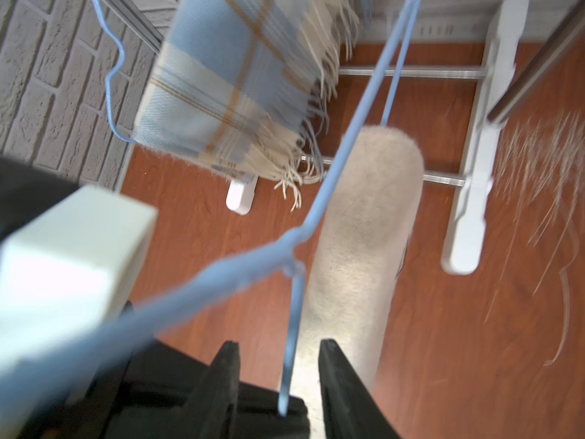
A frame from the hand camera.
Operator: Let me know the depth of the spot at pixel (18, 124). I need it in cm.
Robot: 46.1cm.
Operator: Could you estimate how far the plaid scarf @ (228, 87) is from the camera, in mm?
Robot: 265mm.
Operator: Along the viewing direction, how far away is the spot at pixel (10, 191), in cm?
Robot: 5.2cm.
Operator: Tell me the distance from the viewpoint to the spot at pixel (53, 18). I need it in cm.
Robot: 46.6cm.
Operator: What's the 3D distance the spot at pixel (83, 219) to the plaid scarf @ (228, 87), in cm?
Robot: 24.8cm.
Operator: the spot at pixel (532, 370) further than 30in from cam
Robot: No.
